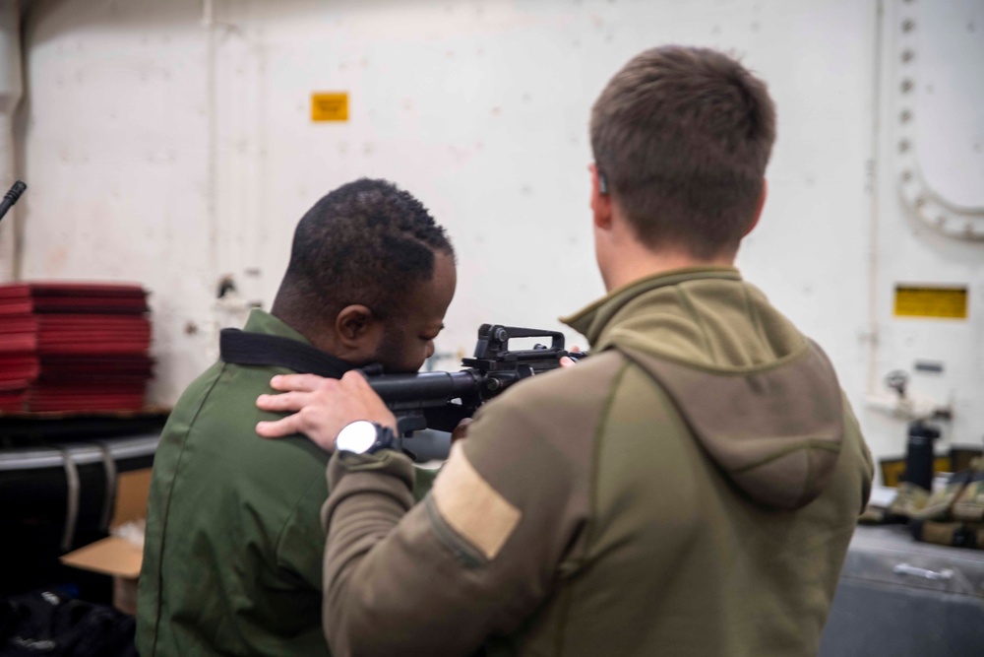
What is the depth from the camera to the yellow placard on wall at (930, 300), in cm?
248.6
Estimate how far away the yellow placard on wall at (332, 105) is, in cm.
325.2
